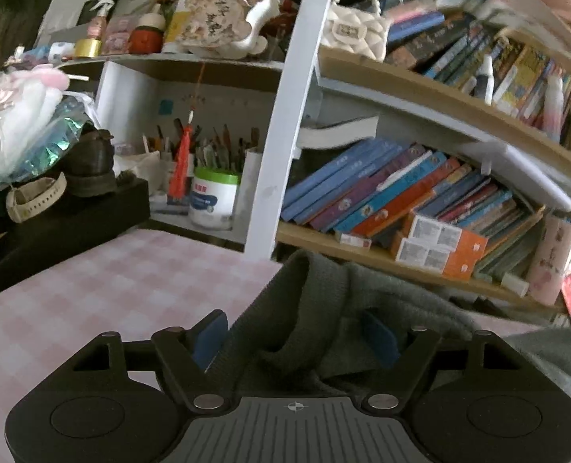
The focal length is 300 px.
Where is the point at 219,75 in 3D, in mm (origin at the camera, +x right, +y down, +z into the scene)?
(-142, -330, 557)

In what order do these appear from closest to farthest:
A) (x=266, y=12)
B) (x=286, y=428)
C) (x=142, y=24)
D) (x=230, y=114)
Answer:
(x=286, y=428)
(x=266, y=12)
(x=142, y=24)
(x=230, y=114)

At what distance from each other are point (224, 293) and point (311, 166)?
28.9 centimetres

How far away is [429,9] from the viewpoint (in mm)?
367

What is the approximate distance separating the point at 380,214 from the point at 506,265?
0.286 metres

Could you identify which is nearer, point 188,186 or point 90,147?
point 90,147

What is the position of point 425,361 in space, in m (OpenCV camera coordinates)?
(0.039, 0.036, 0.071)

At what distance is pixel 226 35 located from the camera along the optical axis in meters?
0.362

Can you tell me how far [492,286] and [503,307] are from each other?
274mm

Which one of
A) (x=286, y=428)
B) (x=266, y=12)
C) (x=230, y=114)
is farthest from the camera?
(x=230, y=114)

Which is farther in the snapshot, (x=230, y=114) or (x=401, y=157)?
(x=230, y=114)

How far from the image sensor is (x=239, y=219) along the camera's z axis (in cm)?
50.7

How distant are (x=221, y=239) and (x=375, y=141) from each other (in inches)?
12.41

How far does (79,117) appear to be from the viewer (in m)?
0.313

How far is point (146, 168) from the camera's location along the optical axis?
1.709ft

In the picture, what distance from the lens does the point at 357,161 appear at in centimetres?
47.7

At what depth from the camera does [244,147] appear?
655 mm

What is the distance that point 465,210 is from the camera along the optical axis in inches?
17.94

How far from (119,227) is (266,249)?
0.753ft

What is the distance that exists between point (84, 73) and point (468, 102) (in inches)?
30.49

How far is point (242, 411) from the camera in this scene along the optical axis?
2.15 inches

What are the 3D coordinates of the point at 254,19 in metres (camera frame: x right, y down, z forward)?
(-0.049, -0.318, 0.362)

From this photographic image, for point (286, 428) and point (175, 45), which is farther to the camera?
point (175, 45)
